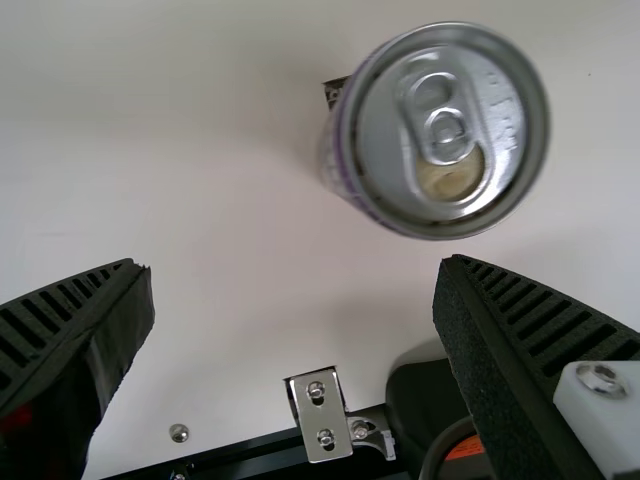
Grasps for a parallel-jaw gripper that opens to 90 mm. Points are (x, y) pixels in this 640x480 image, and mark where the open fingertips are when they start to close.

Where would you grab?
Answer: [[397, 20], [430, 255]]

